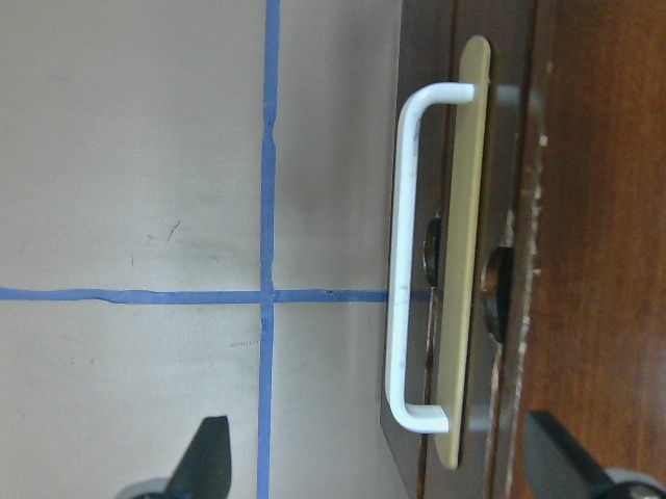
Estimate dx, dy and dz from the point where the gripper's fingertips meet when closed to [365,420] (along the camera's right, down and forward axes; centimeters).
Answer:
(1.3, 8.9, 25.6)

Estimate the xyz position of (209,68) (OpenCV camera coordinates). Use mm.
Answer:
(-90, -132, 346)

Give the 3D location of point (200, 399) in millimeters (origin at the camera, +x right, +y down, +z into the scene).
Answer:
(-110, 121, 392)

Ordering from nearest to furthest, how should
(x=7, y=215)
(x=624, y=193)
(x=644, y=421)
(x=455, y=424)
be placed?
(x=624, y=193) < (x=644, y=421) < (x=455, y=424) < (x=7, y=215)

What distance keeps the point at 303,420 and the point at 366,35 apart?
311 millimetres

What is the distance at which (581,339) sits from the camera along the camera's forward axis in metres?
0.18

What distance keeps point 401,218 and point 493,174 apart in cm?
5.2

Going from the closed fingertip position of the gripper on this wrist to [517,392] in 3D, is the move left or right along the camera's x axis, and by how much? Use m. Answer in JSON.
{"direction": "right", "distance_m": 0.057}

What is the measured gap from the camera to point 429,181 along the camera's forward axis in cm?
25.3

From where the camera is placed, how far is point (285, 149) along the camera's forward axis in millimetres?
364

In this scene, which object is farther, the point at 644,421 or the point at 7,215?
the point at 7,215

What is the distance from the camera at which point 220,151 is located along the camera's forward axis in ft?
1.17

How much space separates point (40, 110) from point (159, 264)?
13.4 cm

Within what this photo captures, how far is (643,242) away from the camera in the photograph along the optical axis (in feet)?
0.59

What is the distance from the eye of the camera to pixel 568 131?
166mm

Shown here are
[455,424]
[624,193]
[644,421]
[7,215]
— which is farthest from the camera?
[7,215]

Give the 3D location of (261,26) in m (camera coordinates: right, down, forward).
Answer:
(-0.053, -0.161, 0.345)

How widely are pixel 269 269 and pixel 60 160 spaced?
0.17 meters

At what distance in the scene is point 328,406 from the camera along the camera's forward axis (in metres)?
0.41

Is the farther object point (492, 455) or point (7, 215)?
point (7, 215)

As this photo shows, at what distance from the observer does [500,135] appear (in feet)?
0.64

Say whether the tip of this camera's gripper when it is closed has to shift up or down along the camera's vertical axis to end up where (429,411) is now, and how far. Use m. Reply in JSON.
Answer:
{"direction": "down", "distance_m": 0.024}

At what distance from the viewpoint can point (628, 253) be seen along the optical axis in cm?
17.9

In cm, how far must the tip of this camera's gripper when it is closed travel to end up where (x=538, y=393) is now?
7.0

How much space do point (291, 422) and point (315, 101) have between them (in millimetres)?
262

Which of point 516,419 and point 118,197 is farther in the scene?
point 118,197

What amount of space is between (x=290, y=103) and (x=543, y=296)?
0.25 metres
